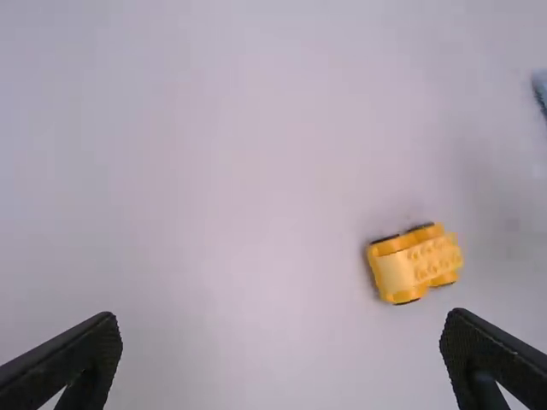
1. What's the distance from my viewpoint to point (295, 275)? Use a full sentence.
In camera coordinates, point (295, 275) has a depth of 28.7 cm.
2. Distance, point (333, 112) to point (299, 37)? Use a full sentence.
Point (333, 112) and point (299, 37) are 9.0 cm apart.
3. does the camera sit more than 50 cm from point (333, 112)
no
